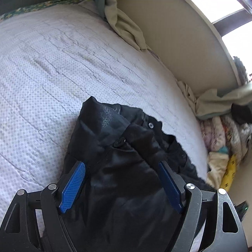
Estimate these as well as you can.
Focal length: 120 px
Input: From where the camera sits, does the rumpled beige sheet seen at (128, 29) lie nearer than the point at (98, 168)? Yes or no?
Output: no
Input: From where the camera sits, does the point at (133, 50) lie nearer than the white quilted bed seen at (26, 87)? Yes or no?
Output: no
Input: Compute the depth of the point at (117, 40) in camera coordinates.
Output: 47.2 centimetres
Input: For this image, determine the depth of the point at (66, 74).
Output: 24.0 centimetres
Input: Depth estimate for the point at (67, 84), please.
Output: 23.2 centimetres
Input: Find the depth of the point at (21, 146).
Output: 12.7 centimetres
